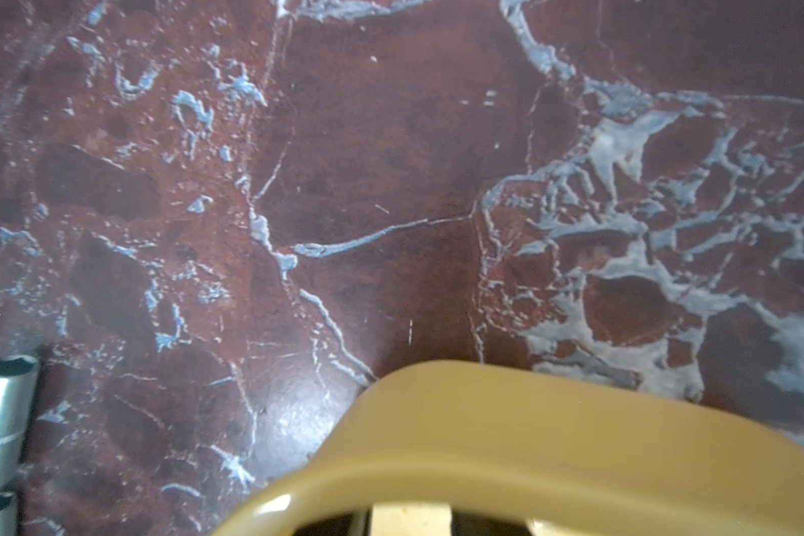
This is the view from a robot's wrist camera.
Query: The long socket located at (x=8, y=380) closer than 0.12 m to the fingertips? Answer yes or no.
Result: no
